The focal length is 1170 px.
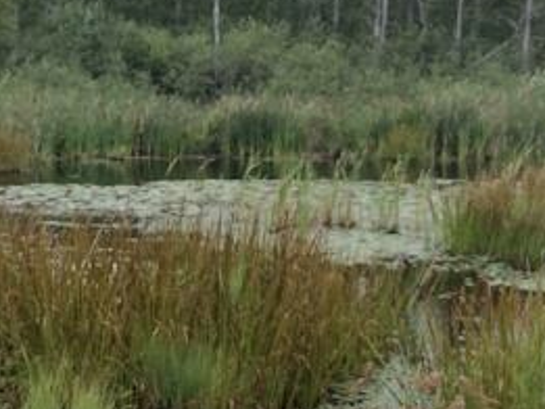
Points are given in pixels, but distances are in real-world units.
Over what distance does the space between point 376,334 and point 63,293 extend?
5.47 feet

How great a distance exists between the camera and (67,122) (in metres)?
17.7

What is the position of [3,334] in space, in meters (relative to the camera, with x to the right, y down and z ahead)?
(-1.10, 0.53, 4.71)

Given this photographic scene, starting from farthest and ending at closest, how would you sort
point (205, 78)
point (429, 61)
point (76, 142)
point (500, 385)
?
point (429, 61) > point (205, 78) > point (76, 142) > point (500, 385)

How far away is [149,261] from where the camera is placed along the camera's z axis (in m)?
5.02

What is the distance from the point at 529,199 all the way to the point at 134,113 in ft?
36.0

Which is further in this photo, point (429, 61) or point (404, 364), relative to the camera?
point (429, 61)

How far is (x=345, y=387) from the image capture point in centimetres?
526

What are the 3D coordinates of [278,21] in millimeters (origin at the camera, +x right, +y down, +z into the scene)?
(178, -6195, 40116)

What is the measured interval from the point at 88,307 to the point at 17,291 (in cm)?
32

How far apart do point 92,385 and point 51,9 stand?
108ft

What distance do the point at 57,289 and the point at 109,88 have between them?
22659mm

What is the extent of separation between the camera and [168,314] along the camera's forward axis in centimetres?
475

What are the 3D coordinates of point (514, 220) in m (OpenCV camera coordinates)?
(1.72, 0.11, 8.65)

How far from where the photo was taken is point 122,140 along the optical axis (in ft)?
59.5

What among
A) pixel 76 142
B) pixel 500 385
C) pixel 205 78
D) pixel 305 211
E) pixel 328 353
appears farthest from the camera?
pixel 205 78

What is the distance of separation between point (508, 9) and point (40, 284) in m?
42.0

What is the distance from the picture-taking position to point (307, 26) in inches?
1595

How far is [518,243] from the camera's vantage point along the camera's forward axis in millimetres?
8615

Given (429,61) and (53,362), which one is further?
(429,61)

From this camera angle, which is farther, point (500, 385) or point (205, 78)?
point (205, 78)

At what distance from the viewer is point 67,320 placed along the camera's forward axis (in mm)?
4679

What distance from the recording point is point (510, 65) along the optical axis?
3774cm
